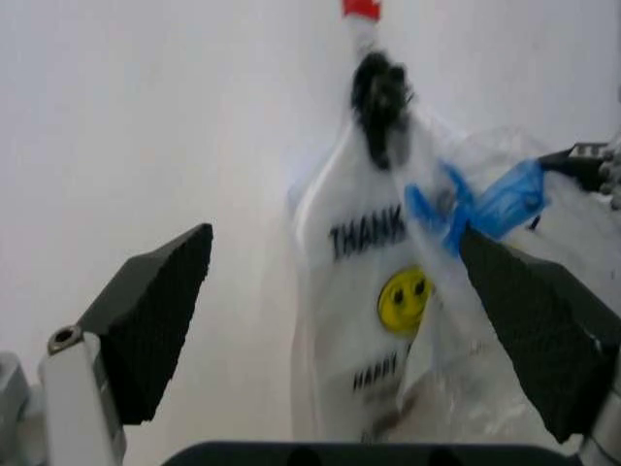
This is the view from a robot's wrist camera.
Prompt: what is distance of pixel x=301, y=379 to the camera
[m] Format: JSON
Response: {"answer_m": 0.360}

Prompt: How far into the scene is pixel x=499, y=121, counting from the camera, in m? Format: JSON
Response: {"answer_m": 0.510}

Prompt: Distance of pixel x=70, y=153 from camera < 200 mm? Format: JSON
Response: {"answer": false}

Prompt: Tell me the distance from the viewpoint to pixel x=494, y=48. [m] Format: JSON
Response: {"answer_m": 0.499}

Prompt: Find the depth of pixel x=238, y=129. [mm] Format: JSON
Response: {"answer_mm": 406}

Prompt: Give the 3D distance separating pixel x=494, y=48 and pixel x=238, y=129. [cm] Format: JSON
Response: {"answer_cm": 41.7}

